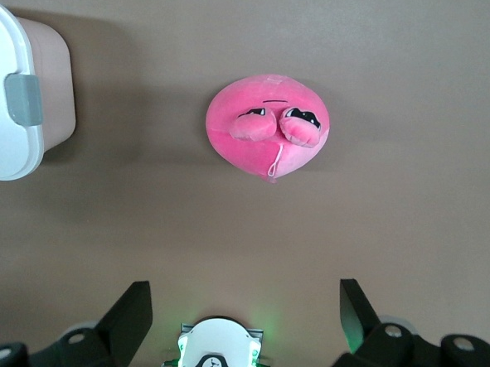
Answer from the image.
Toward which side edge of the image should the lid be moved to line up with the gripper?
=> Right
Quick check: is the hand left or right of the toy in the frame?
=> Left
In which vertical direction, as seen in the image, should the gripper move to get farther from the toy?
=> Down
